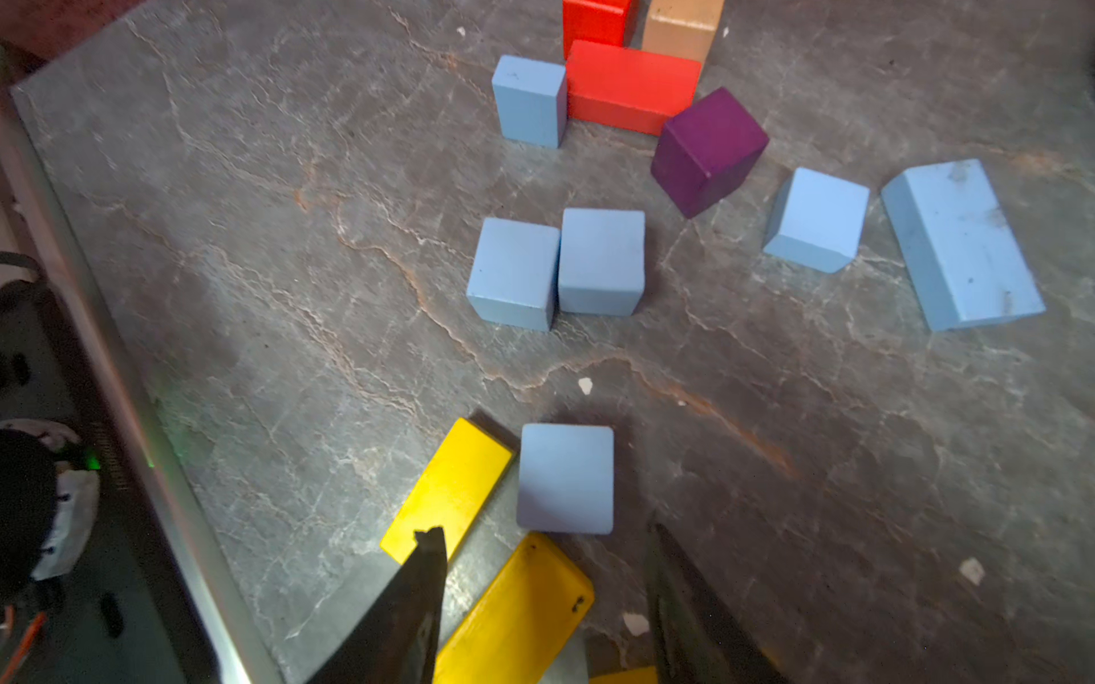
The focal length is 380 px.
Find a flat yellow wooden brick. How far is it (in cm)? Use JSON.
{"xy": [516, 610], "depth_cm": 12.5}
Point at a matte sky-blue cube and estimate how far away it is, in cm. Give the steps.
Location: (566, 479)
Opposite edges: (518, 476), (613, 481)
Span in pixels = √((613 − 518)² + (481 − 476)²) = 95 px
True span ≈ 3.0 cm
Distance from the camera = focal length × true span ÷ span in pixels = 380 × 3.0 ÷ 95 = 12.0 cm
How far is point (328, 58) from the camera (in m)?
0.209
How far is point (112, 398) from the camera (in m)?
0.169
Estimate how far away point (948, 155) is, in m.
0.169
